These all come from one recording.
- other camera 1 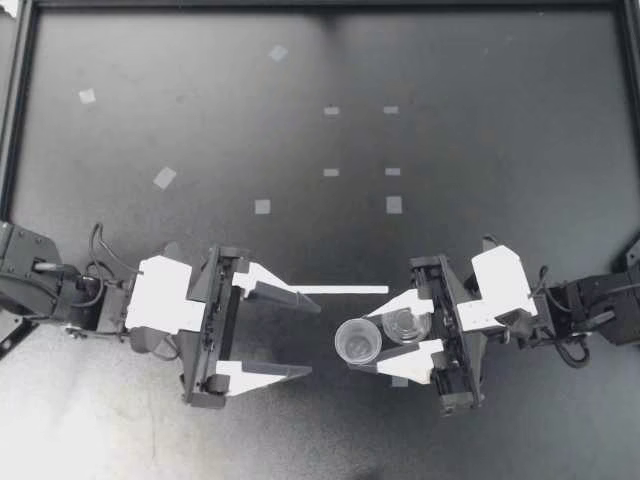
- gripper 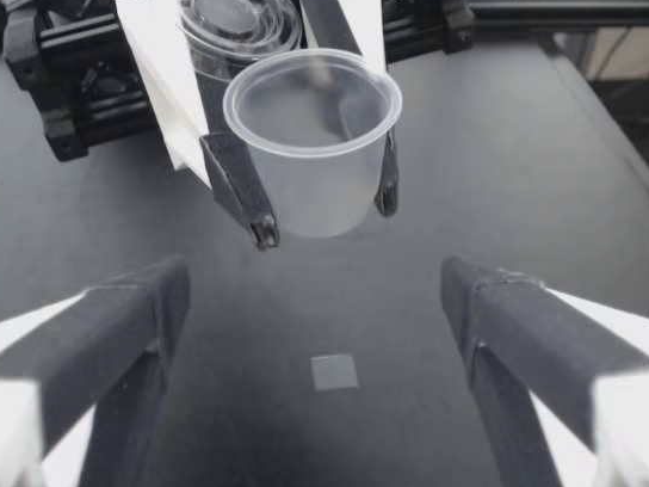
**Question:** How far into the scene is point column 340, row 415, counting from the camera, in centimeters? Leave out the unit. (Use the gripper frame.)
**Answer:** 31.2

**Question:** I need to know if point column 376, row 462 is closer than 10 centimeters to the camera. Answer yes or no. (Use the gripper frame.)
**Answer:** no

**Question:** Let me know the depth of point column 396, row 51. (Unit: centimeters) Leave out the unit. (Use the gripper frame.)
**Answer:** 24.3

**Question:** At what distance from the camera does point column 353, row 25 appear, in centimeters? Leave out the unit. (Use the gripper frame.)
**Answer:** 19.7

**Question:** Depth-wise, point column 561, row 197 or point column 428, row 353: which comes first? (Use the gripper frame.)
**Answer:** point column 428, row 353

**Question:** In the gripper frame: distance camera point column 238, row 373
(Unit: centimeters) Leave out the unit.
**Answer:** 32.5

